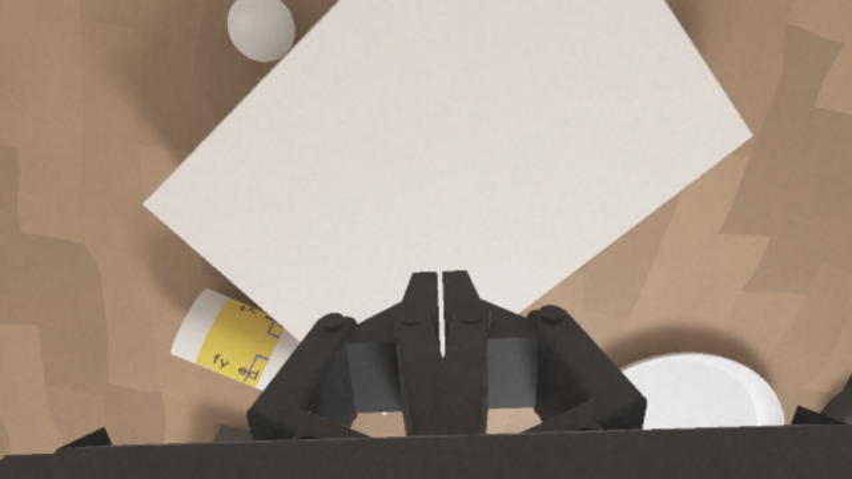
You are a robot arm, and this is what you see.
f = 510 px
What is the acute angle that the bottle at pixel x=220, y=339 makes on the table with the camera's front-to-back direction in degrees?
About 60°.
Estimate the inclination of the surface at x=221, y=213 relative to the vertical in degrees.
About 90°.
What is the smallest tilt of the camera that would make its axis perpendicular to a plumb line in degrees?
About 69°.
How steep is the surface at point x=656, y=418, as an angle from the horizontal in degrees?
About 0°.
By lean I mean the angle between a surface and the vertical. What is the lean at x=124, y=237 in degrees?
About 90°.
